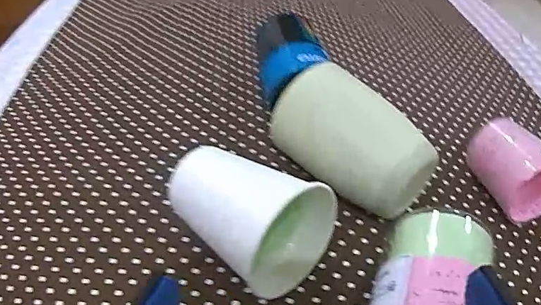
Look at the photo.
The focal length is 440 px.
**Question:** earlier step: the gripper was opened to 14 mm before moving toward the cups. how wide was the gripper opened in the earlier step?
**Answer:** it was opened to 14 mm.

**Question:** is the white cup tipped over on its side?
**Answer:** yes, it's on its side

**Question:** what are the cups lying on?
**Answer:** a brown tablecloth with light dots

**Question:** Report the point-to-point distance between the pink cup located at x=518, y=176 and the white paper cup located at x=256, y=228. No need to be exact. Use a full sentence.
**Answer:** The real-world distance between the pink cup located at x=518, y=176 and the white paper cup located at x=256, y=228 is approximately 20 centimeters.

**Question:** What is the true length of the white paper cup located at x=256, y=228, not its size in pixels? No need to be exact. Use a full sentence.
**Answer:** The longest visible dimension of the white paper cup located at x=256, y=228 is 11 centimeters.

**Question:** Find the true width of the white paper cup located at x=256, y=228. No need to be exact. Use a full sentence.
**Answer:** Measured across, the white paper cup located at x=256, y=228 comes to 6 centimeters.

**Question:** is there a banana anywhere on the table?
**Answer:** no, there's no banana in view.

